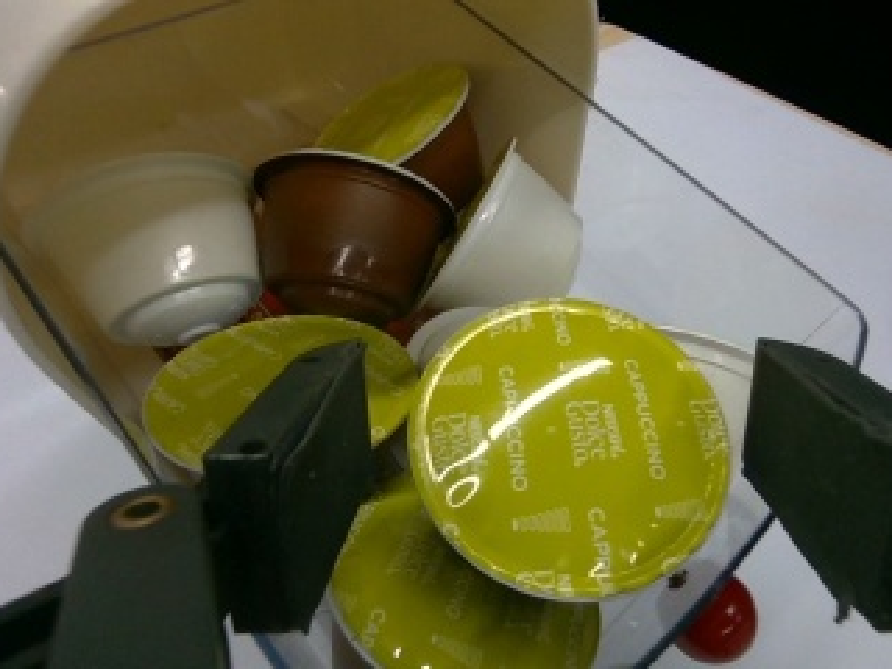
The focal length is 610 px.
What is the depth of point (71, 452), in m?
0.262
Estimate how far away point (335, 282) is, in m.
0.138
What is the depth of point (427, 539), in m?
0.094
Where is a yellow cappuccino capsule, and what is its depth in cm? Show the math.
Pixel: (570, 458)
Edges: (568, 299), (568, 597)
Size in the image = 597 - 299 = 298 px
Actual size ≈ 4.4 cm
Depth = focal length * actual size / size in the image = 610 * 4.4 / 298 = 9.0 cm
